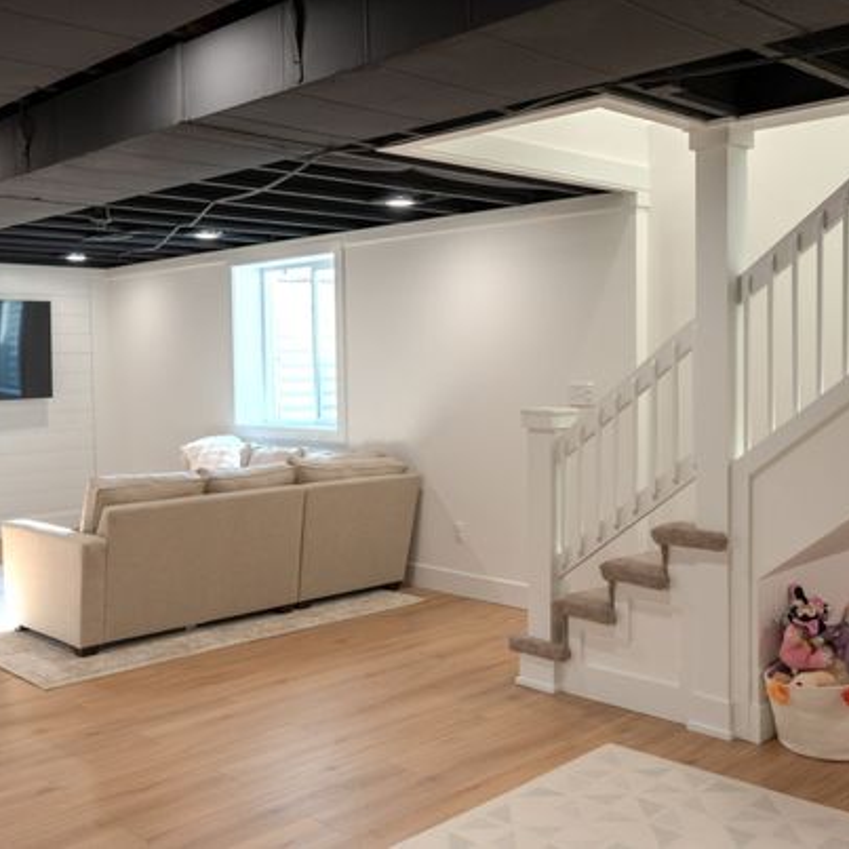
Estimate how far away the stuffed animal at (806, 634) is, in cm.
388.5
